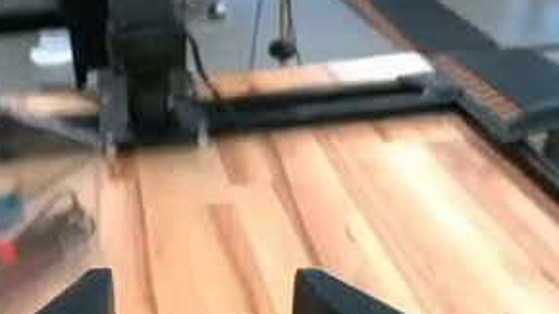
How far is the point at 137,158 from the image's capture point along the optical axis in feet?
2.268

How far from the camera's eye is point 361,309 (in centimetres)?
9.0

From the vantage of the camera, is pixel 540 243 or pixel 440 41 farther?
pixel 440 41

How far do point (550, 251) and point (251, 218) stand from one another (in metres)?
0.257

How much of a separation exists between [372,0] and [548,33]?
0.947 m

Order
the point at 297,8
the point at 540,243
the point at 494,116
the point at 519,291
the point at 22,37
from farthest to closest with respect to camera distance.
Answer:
the point at 297,8, the point at 22,37, the point at 494,116, the point at 540,243, the point at 519,291

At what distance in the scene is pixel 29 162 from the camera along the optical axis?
0.624m

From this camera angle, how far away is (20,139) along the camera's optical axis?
60.8 centimetres

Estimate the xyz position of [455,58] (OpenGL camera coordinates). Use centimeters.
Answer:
(78.8, 45.1, -312.2)

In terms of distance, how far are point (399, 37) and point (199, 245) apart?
292.9 centimetres

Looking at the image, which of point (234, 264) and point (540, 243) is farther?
point (540, 243)

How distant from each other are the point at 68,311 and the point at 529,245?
565 mm

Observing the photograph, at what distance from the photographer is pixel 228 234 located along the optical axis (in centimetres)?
58.1

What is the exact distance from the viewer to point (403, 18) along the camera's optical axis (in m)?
3.594

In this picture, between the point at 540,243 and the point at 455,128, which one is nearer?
the point at 540,243

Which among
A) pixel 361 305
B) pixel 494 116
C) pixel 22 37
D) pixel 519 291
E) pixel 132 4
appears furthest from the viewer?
pixel 22 37

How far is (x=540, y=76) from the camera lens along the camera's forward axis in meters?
2.961

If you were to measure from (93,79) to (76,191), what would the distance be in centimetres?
35.3

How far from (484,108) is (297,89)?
0.216 metres

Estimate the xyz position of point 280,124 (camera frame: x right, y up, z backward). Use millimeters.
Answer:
(-3, 38, -757)

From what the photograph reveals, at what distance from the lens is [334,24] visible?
3.503 m

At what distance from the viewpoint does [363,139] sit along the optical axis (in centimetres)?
74.5

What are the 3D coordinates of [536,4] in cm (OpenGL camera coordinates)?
(136.6, 82.6, -377.5)
